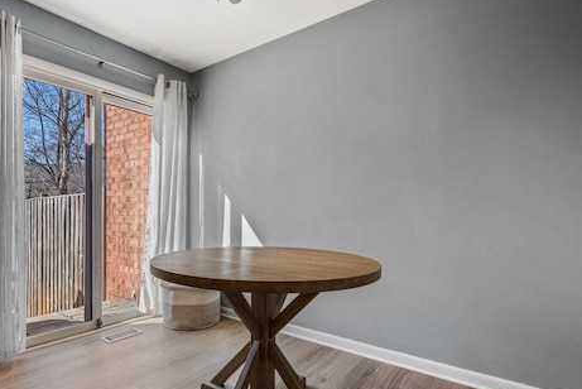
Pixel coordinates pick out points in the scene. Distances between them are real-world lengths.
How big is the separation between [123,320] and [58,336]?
1.79 ft

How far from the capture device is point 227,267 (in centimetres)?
139

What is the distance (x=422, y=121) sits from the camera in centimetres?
232

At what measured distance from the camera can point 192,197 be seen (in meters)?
3.45

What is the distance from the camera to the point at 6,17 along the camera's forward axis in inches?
82.3

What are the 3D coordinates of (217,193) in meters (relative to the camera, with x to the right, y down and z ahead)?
(-0.74, 0.00, 3.29)

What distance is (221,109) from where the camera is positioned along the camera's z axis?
333 cm

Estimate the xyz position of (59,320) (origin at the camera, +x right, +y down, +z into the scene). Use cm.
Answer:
(-192, 104, 253)

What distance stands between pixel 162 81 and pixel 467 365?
3283mm

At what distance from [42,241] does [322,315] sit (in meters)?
2.31

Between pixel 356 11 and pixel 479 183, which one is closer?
pixel 479 183

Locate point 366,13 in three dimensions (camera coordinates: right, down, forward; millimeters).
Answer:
(517, -1276, 2598)

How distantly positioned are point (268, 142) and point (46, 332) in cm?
235

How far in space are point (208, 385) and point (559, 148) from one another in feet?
7.38

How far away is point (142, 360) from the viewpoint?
2100mm

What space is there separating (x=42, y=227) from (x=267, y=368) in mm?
2152

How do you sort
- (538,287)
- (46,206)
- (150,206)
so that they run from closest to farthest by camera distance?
(538,287) → (46,206) → (150,206)

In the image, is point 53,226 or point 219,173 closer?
point 53,226

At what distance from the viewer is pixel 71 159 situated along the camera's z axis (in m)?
2.62

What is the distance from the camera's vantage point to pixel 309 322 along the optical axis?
2664 mm

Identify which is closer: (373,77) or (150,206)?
(373,77)

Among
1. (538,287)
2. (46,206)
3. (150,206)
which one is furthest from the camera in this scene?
(150,206)

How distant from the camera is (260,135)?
120 inches
